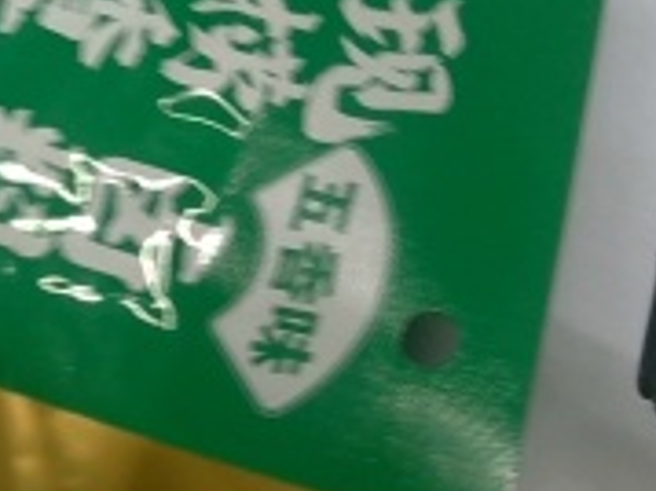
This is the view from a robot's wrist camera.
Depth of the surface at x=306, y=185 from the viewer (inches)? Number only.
4.7

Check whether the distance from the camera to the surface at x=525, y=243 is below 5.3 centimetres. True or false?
false

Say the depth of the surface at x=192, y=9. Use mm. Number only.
135

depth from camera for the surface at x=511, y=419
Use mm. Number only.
98

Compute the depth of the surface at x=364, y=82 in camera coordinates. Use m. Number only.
0.126

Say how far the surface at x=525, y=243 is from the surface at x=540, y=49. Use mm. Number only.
32

